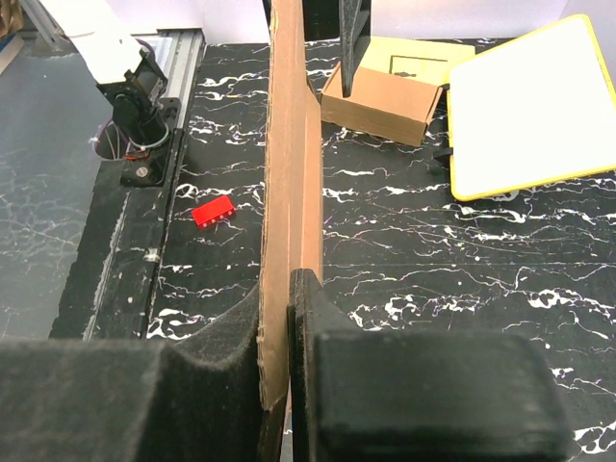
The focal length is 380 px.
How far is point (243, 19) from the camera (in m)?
0.768
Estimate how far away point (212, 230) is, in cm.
55.8
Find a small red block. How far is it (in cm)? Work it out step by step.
Location: (215, 211)
Edge pixels: (194, 220), (231, 203)
Size in pixels = sqrt((231 - 194)**2 + (220 - 203)**2) = 41 px
True size ~ 5.9 cm
Depth = focal length * true size / size in pixels = 380 * 5.9 / 41 = 54.7 cm
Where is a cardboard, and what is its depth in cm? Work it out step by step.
Location: (388, 106)
Edge pixels: (324, 88), (431, 117)
Size in pixels = sqrt((431 - 324)**2 + (117 - 88)**2) = 111 px
True size ~ 17.9 cm
Depth = focal length * true size / size in pixels = 380 * 17.9 / 111 = 61.3 cm
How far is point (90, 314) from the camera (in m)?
0.496
